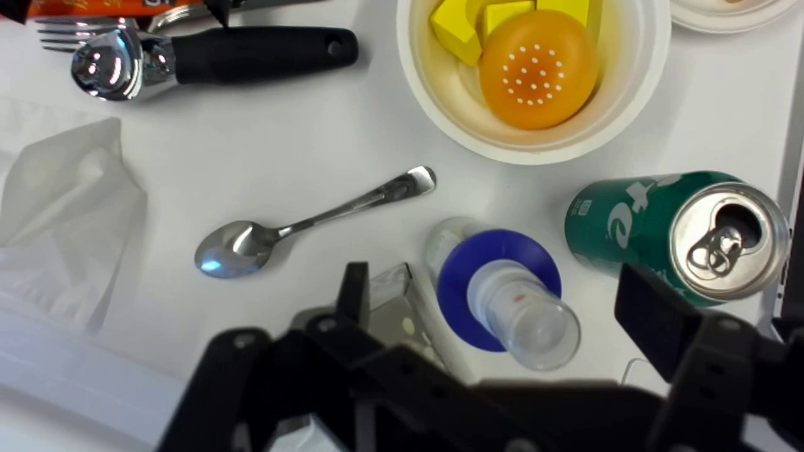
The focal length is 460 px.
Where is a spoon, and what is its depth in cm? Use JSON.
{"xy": [233, 253], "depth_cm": 31.8}
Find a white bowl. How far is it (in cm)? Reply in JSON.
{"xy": [635, 19], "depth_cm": 27.4}
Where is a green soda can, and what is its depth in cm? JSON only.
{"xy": [693, 225], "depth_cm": 20.8}
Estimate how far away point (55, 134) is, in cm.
31.6
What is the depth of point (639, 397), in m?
0.09
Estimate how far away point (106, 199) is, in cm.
30.2
